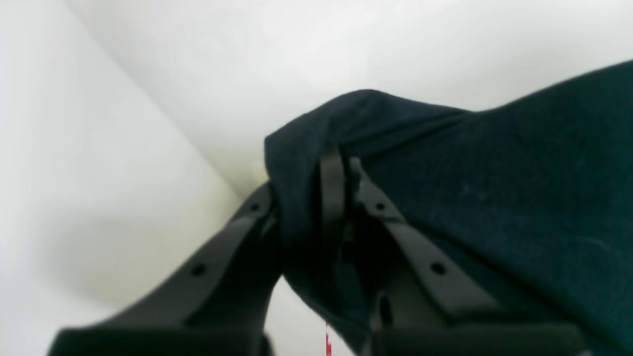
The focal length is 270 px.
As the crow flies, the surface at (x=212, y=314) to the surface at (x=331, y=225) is 2 inches.
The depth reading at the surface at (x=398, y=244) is 3 inches.
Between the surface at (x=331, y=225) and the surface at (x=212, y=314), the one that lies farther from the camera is the surface at (x=331, y=225).
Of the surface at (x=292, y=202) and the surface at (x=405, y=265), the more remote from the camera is the surface at (x=292, y=202).
